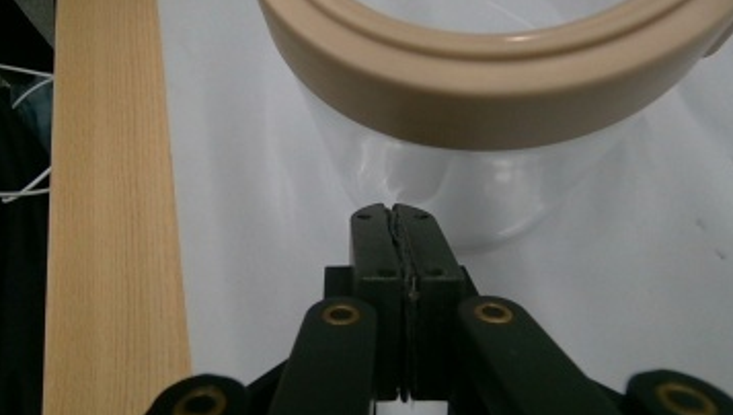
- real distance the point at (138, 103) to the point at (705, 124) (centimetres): 20.8
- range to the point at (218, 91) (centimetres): 17.7
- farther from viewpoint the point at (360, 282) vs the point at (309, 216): point at (309, 216)
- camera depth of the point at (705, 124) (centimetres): 14.9
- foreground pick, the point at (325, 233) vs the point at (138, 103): point at (325, 233)
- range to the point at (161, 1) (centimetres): 19.4
